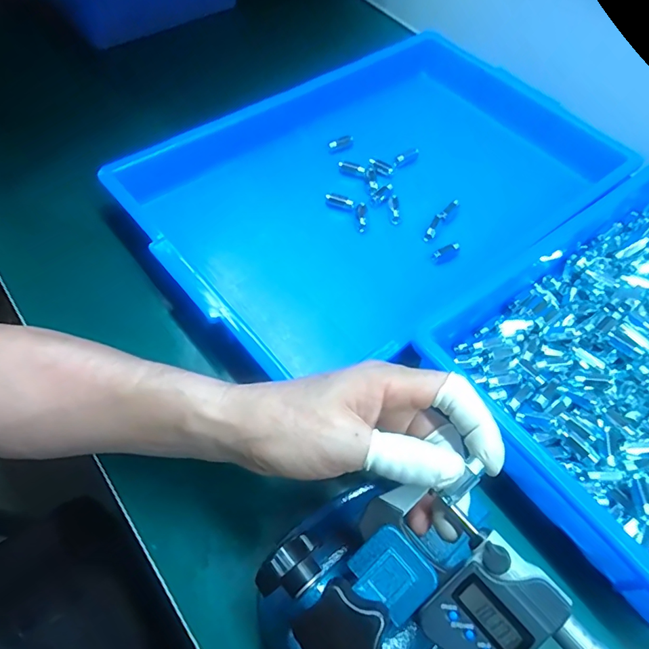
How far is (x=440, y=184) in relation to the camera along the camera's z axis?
0.467 metres

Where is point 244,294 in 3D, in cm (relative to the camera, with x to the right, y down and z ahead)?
(-6.7, -2.5, 39.7)

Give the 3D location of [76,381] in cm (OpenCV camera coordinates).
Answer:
(-14.4, 3.3, 27.5)

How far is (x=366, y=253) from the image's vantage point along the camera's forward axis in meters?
0.429

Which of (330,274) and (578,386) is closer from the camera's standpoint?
(578,386)

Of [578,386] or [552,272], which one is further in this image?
[552,272]

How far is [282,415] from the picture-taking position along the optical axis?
23.8cm

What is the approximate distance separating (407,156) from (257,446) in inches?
14.30

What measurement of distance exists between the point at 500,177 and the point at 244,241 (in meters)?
0.263

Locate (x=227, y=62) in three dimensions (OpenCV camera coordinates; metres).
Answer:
(-0.142, -0.386, 0.710)

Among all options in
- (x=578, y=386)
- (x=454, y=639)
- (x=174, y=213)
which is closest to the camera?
(x=454, y=639)

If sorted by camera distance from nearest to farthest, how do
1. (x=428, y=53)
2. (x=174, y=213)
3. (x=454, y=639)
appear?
(x=454, y=639)
(x=174, y=213)
(x=428, y=53)

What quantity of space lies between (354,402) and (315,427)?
1.01 inches

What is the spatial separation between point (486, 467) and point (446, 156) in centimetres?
35.8

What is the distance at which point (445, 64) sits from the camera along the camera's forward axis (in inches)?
21.51

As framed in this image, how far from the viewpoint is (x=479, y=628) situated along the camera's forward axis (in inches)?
8.09

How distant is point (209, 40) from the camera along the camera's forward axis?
670 mm

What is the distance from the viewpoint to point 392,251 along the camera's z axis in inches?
16.84

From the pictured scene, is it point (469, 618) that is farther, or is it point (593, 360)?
point (593, 360)

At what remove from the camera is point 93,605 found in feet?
1.301

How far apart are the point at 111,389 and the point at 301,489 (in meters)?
0.139

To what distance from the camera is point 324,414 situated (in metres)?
0.233

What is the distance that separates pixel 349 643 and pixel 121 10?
0.649m
